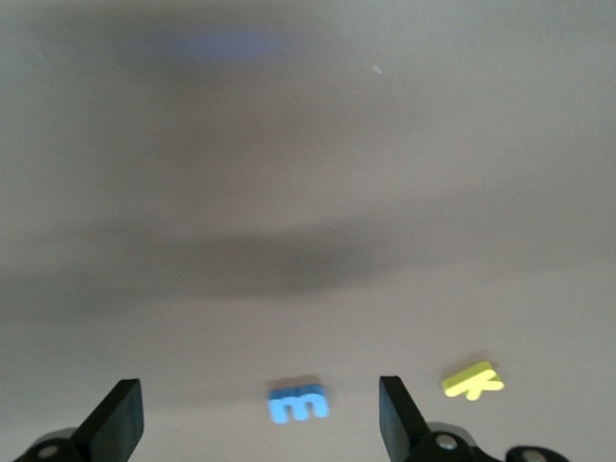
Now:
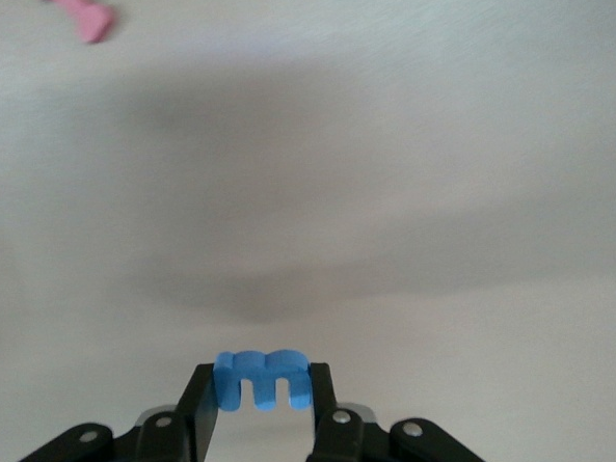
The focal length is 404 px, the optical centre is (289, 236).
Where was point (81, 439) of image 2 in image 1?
on the gripper
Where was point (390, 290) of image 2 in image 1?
[120, 359]
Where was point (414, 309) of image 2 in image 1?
[147, 375]
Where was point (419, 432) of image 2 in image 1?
on the gripper
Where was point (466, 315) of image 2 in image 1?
[195, 379]
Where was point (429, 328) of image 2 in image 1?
[164, 389]
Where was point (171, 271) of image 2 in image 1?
out of view
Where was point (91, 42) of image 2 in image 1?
out of view
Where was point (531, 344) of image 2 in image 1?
[258, 401]
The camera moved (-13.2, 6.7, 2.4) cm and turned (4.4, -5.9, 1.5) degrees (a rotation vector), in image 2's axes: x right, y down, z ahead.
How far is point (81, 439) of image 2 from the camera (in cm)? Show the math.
In image 1: it moves with the camera, so can't triangulate
Estimated depth ≈ 10.5 cm
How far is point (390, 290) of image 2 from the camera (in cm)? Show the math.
In image 1: (120, 359)
Lens distortion: small
With the camera's turn undone = (120, 359) rotated by (-4.4, 5.9, -1.5) degrees = (167, 392)
Shift in x = 167 − 390 = -223 px
Pixels from centre = 167 − 289 = -122 px
Depth = (focal length × move right − pixels from centre × move ahead) ÷ shift = (404 × (-13.2) − (-122) × 2.4) ÷ (-223) = (-5332.8 − (-292.8)) ÷ (-223) = -5040 ÷ (-223) = 22.6 cm
